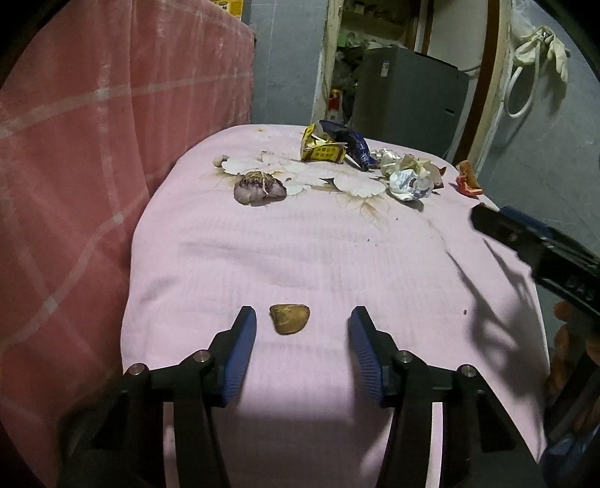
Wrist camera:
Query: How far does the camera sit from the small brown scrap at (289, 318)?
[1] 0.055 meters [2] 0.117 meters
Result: [2] 0.117 meters
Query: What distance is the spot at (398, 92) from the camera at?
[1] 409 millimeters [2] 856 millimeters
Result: [2] 856 millimeters
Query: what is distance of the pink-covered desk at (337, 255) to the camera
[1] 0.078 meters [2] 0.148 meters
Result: [2] 0.148 meters
